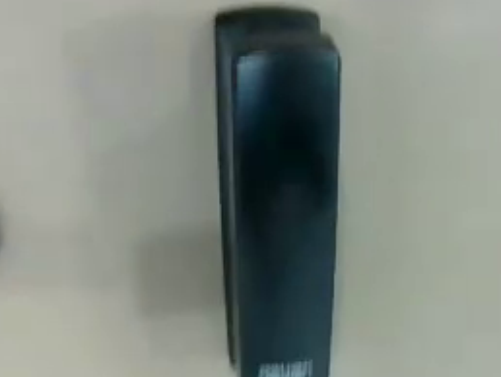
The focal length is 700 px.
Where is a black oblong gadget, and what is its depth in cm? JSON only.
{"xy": [278, 65], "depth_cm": 16.8}
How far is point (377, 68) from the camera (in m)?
0.224
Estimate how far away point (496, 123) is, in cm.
23.8
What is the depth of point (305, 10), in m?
0.213
